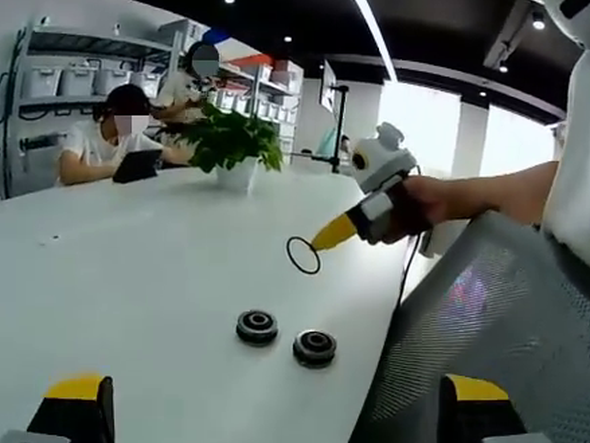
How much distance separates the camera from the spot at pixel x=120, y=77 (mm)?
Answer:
about 1817 mm
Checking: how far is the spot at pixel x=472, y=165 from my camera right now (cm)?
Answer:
about 478.5 cm
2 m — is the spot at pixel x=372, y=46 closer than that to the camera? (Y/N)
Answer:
N
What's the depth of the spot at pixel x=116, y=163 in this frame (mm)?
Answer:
about 1049 mm
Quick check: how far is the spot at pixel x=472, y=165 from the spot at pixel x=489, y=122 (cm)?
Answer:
about 102.6 cm
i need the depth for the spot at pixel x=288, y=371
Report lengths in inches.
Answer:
about 9.4 in
